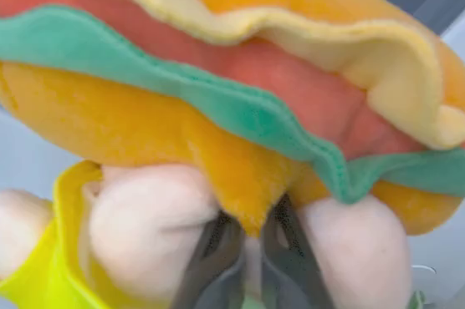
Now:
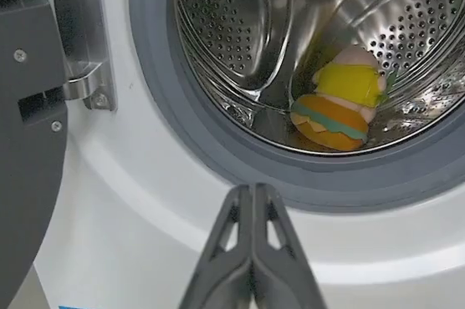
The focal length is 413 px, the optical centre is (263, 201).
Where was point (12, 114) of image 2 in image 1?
out of view
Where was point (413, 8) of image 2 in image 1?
out of view
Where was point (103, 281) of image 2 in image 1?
out of view
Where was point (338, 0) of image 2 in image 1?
out of view
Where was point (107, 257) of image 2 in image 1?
out of view
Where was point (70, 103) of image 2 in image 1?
out of view
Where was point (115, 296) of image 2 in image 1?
out of view
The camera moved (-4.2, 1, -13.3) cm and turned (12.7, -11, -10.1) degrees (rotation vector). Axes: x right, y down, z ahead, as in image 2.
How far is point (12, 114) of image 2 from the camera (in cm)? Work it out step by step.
Same point in image 1: out of view, so can't triangulate
Depth by eye: about 28.2 cm
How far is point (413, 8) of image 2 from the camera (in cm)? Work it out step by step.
Same point in image 1: out of view, so can't triangulate
Depth by eye: about 64.3 cm
